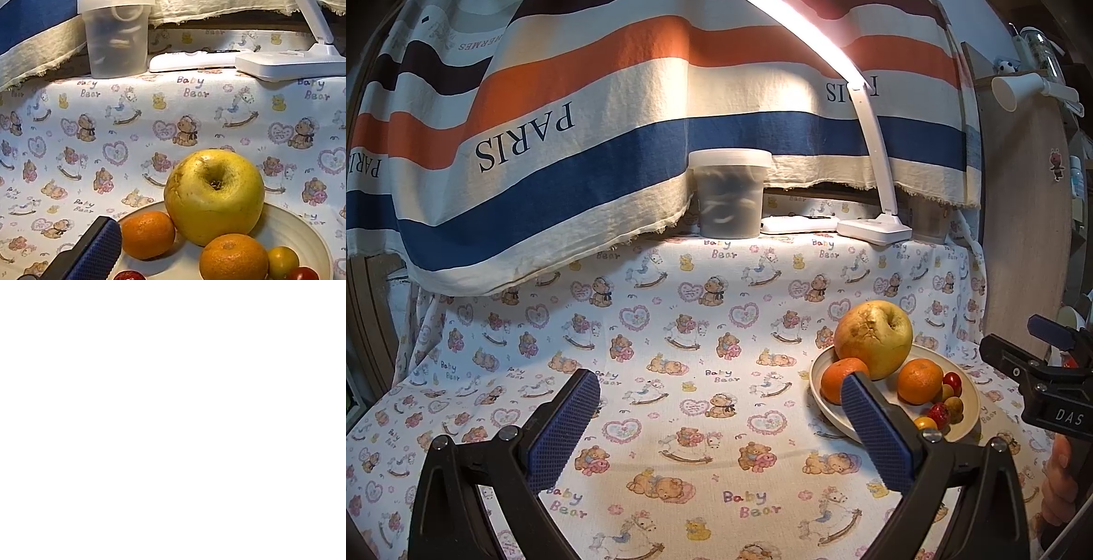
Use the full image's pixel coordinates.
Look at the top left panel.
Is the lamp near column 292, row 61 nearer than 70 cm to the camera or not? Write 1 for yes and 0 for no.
1
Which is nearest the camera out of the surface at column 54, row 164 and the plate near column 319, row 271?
The plate near column 319, row 271 is closer to the camera.
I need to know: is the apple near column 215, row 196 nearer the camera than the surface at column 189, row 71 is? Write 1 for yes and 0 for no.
1
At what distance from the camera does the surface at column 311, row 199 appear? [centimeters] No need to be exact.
Around 32 cm.
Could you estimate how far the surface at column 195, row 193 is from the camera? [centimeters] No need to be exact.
Around 24 cm.
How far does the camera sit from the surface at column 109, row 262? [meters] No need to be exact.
Roughly 0.10 m from the viewpoint.
